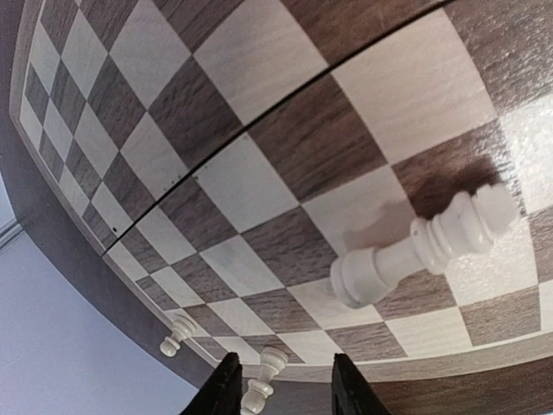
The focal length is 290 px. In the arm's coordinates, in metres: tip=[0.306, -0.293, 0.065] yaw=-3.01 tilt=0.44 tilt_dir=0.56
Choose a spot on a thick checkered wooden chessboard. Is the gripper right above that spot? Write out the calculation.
Thick checkered wooden chessboard: pixel (221, 172)
Going straight down, the gripper lands at: (317, 305)
Offset right in the image ≈ -0.036 m
Offset up in the image ≈ 0.054 m
Image right, in the arm's axes = (cos(yaw), sin(yaw)) = (cos(-3.01), sin(-3.01)) = (-0.991, -0.131)
Image up, in the arm's axes = (-sin(yaw), cos(yaw)) = (0.131, -0.991)
Move = offset right × image right + offset up × image up = -0.036 × (-0.991, -0.131) + 0.054 × (0.131, -0.991) = (0.043, -0.049) m
New position = tip + move = (0.306, -0.293) + (0.043, -0.049) = (0.349, -0.342) m
Length of the move = √(0.043² + (-0.049)²) = 0.065 m
Lined up (within 0.02 m)? 0.065 ≥ 0.02, so no
